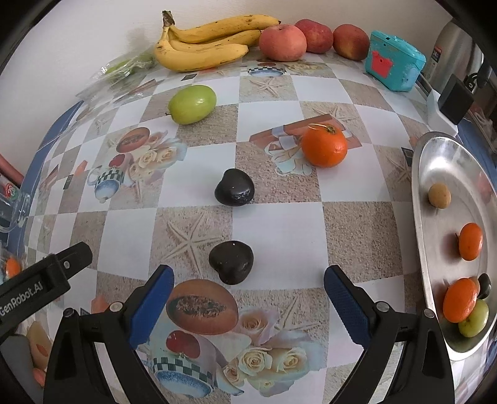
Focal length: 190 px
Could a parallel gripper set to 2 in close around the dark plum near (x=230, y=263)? yes
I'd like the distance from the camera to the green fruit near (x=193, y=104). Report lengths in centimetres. Roughly 15 cm from the viewpoint.
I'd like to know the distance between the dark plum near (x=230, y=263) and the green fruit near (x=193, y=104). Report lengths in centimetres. Estimated: 15 cm.
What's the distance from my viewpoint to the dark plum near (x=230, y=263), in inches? 4 in, roughly.
